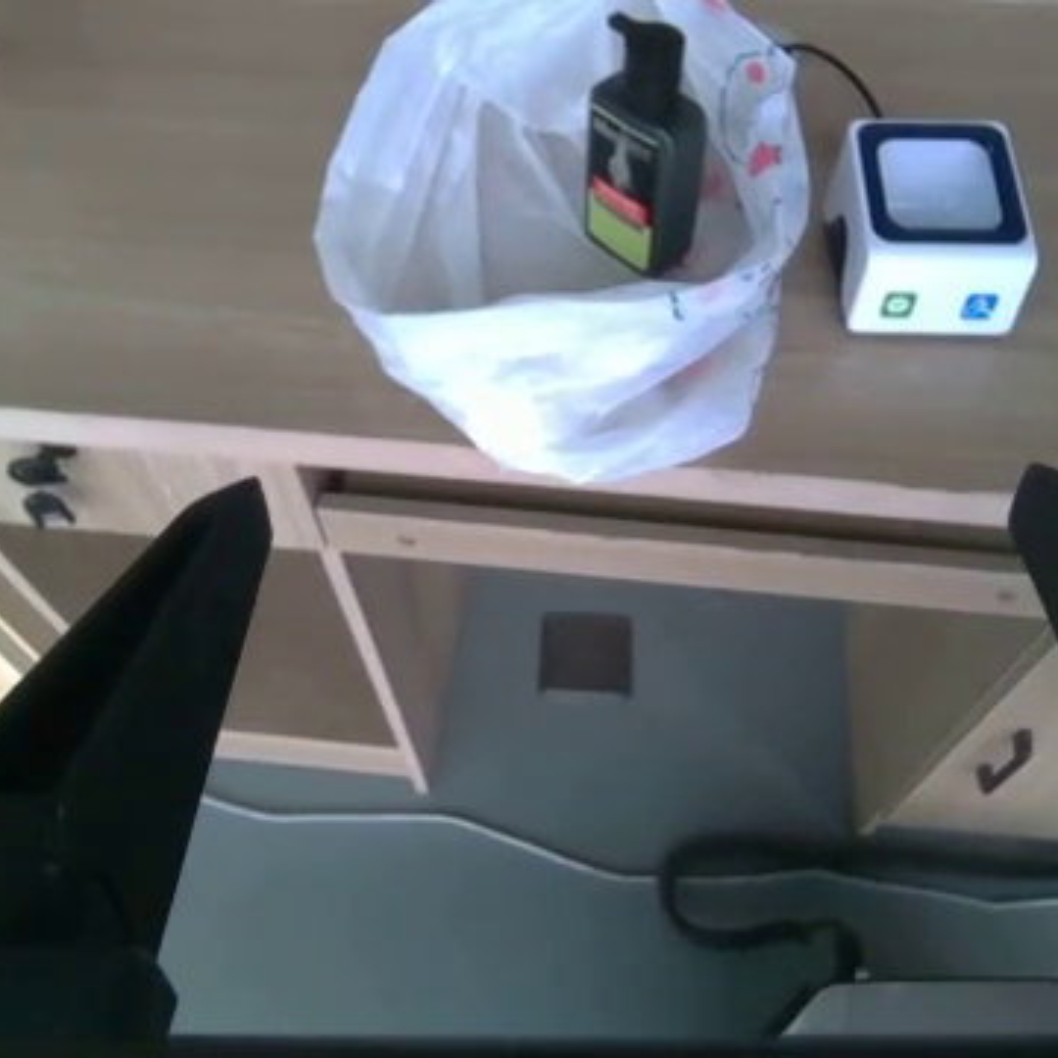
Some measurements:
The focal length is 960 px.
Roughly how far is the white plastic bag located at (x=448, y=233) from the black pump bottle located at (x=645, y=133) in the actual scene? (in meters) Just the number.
0.138
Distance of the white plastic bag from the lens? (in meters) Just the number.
0.578
